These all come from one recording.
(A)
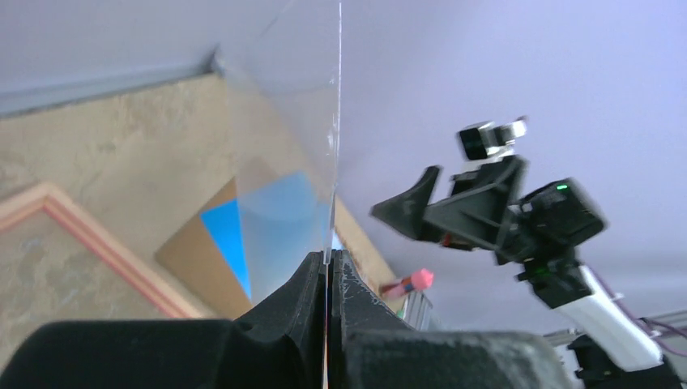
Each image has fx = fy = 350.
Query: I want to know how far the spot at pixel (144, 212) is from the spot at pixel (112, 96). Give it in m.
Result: 0.188 m
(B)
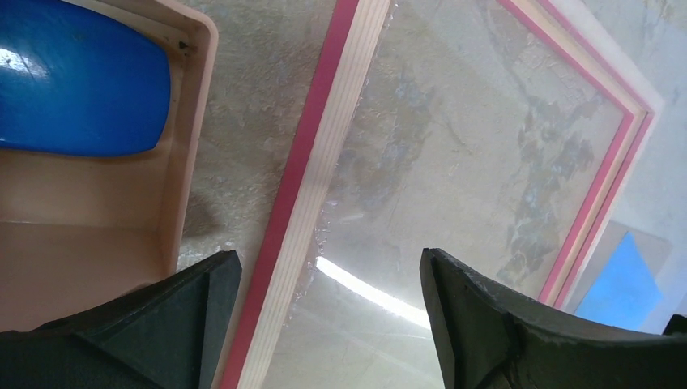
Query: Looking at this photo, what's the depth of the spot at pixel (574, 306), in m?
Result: 0.407 m
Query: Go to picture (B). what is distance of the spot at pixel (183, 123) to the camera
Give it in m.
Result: 0.117 m
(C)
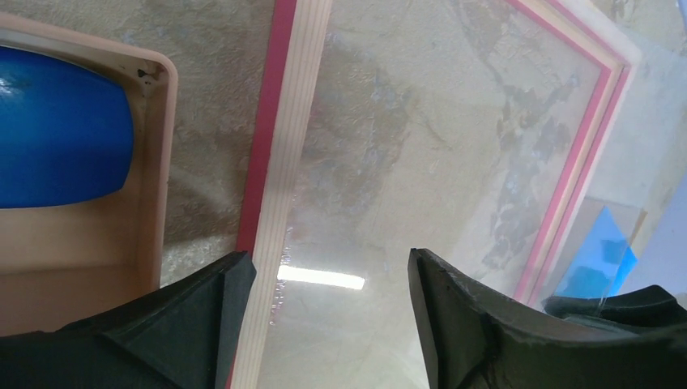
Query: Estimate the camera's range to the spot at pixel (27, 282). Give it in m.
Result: 0.116 m
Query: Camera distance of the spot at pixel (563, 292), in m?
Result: 0.455 m
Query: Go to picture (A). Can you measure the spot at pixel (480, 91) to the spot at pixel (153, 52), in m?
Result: 0.593 m
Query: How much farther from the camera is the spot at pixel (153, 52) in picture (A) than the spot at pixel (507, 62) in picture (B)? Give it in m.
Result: 0.329 m
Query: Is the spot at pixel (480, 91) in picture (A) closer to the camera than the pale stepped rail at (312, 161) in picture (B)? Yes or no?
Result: No
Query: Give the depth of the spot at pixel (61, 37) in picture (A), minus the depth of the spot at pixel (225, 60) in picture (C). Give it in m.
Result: 0.260 m
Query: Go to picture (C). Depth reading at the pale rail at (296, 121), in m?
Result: 0.161 m
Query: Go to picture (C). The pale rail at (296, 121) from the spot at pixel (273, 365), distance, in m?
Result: 0.143 m
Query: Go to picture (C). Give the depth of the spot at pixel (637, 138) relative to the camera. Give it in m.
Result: 0.429 m
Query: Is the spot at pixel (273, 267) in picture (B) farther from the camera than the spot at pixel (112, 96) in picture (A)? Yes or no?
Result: No
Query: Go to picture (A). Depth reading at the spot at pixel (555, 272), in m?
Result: 0.419 m
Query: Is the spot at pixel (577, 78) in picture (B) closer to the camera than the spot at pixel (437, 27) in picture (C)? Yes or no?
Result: No
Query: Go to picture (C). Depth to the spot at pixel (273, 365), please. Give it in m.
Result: 0.205 m
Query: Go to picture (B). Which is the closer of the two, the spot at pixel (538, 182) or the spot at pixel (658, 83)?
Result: The spot at pixel (538, 182)
